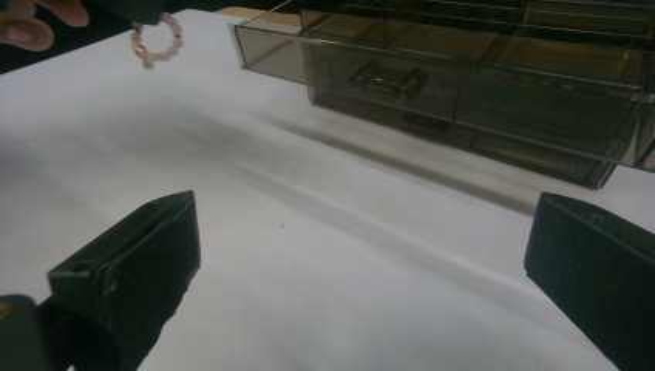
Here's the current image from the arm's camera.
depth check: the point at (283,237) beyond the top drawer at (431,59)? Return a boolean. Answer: true
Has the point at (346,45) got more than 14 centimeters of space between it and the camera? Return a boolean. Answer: true
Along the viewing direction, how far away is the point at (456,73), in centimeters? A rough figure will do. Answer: Roughly 15 centimeters.
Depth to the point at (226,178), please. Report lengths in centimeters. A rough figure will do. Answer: Roughly 25 centimeters from the viewpoint.
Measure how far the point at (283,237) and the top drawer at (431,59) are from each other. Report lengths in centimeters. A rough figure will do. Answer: roughly 13 centimeters
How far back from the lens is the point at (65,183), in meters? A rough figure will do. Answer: About 0.26 meters.
